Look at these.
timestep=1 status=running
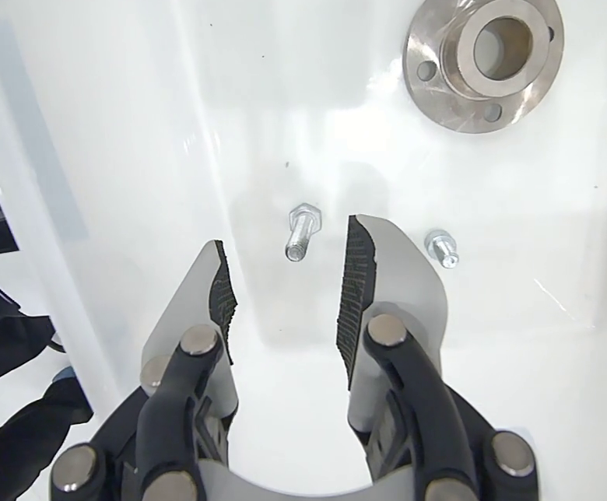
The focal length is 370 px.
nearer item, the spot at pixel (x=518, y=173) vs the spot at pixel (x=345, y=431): The spot at pixel (x=518, y=173)
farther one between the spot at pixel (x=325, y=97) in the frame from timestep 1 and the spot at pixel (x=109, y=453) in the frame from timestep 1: The spot at pixel (x=325, y=97) in the frame from timestep 1
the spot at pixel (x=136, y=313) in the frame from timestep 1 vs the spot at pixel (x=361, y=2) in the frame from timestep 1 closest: The spot at pixel (x=361, y=2) in the frame from timestep 1
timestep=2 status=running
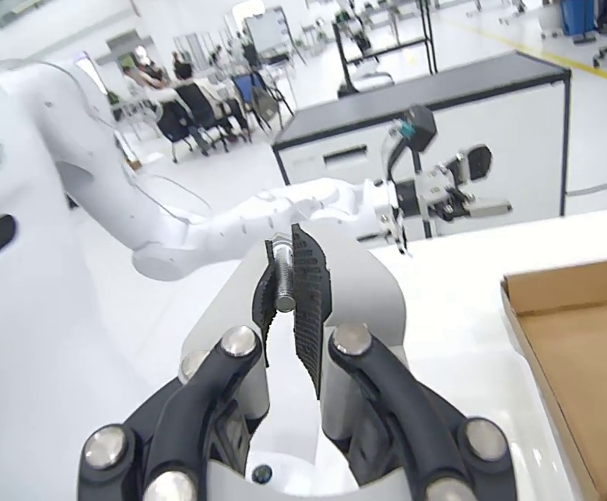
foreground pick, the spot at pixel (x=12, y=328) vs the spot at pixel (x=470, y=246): The spot at pixel (x=12, y=328)
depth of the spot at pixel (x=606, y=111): 101.7 inches
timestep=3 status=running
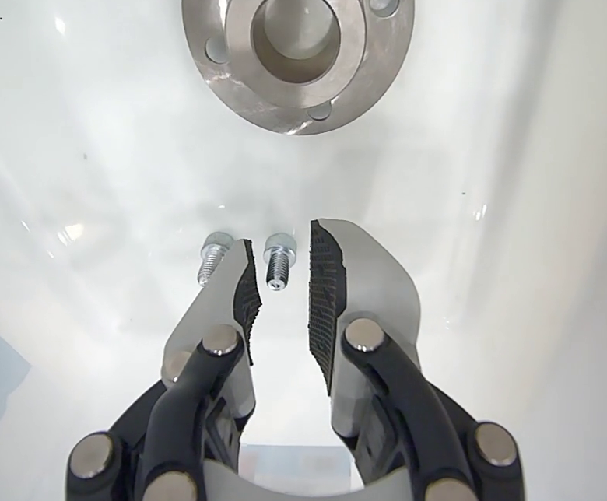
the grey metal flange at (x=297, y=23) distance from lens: 3.7 inches
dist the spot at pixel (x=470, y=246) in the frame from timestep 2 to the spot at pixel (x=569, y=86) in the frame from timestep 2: 18.6 inches
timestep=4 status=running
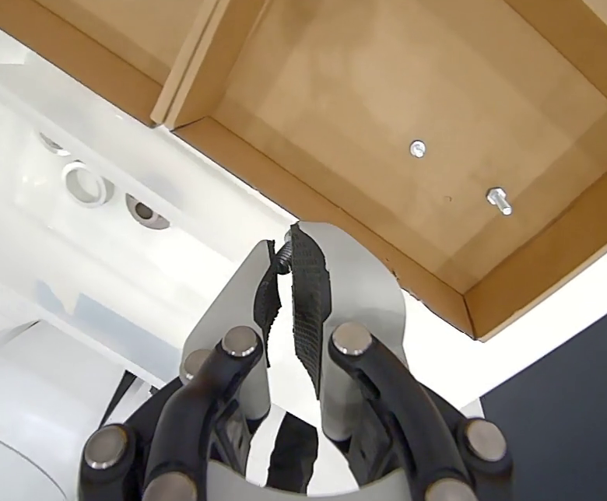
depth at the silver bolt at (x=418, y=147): 12.2 inches
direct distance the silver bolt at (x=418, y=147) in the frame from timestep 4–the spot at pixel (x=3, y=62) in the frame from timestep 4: 14.9 inches
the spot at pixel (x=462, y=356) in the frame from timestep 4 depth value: 16.5 inches
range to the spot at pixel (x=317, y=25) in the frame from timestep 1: 5.5 inches
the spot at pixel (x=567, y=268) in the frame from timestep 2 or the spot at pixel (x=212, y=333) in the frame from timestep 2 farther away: The spot at pixel (x=567, y=268) in the frame from timestep 2
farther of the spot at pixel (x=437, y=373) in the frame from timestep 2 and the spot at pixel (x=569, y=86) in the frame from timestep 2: The spot at pixel (x=569, y=86) in the frame from timestep 2
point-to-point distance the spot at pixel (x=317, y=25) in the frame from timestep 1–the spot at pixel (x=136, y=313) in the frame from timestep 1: 6.5 inches
